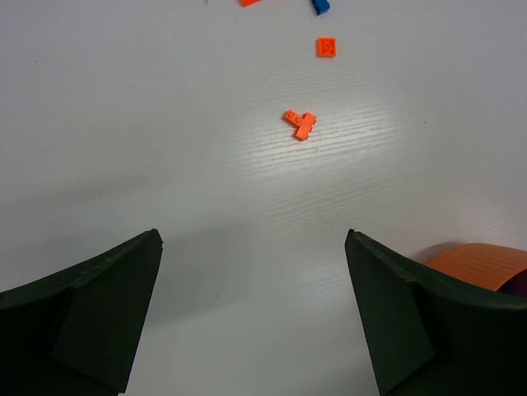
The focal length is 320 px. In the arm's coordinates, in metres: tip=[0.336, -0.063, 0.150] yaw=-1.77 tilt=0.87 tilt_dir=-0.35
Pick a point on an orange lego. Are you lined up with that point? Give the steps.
Orange lego: pixel (305, 124)
Going straight down, the gripper lands at: (231, 217)
Error right in the image ≈ 0.067 m
Error up in the image ≈ 0.084 m
Image right, in the arm's axes = (cos(yaw), sin(yaw)) = (cos(-1.77), sin(-1.77)) = (-0.198, -0.980)
Image up, in the arm's axes = (-sin(yaw), cos(yaw)) = (0.980, -0.198)
Move = error right * image right + error up * image up = 0.067 * (-0.198, -0.980) + 0.084 * (0.980, -0.198) = (0.069, -0.082) m
Goal = tip + move = (0.336, -0.063) + (0.069, -0.082) = (0.405, -0.145) m
Distance to move = sqrt(0.069^2 + (-0.082)^2) = 0.107 m
Lined up (within 0.02 m)? 0.107 >= 0.02, so no
